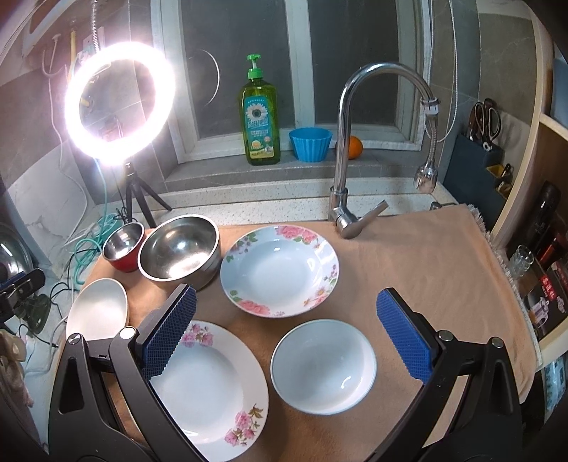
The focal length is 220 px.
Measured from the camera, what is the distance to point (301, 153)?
53.0 centimetres

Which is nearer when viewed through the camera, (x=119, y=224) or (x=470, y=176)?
(x=470, y=176)

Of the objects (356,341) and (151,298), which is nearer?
(356,341)

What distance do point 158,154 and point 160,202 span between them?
0.130 m

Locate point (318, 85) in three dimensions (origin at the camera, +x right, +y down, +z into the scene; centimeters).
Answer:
(9.2, -38.0, 50.4)

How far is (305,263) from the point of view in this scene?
1.143 feet

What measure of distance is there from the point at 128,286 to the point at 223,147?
457 mm

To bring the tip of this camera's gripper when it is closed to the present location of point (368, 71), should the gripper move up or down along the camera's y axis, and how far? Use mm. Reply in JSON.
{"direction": "up", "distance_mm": 264}

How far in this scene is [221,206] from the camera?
22.34 inches

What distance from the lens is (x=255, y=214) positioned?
1.742 feet

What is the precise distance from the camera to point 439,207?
1.371 ft

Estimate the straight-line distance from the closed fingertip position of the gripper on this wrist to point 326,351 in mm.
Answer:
150

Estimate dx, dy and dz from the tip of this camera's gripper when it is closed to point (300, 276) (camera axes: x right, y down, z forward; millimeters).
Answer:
(24, 44, 206)

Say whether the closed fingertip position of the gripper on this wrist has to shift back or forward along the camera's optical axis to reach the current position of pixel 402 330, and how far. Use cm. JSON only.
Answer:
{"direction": "back", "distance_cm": 5.2}

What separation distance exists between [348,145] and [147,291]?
1.415 feet

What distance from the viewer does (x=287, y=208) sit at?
54.0 centimetres

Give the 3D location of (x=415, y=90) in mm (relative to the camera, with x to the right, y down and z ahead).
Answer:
(415, -428, 508)

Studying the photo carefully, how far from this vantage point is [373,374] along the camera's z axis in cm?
16.8

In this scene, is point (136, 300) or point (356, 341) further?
point (136, 300)

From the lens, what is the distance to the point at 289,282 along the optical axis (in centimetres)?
32.9

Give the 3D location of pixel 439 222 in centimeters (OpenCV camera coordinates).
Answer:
(33.6, -0.5, 39.0)

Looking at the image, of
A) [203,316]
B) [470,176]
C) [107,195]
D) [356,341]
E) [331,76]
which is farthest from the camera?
[107,195]

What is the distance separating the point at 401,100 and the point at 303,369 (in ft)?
2.451

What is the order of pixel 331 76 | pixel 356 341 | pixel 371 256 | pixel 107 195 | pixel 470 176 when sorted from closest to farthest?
pixel 356 341 < pixel 371 256 < pixel 470 176 < pixel 331 76 < pixel 107 195

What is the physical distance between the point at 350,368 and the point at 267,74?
2.141ft

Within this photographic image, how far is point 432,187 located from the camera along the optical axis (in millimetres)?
362

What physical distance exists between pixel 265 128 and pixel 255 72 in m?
0.141
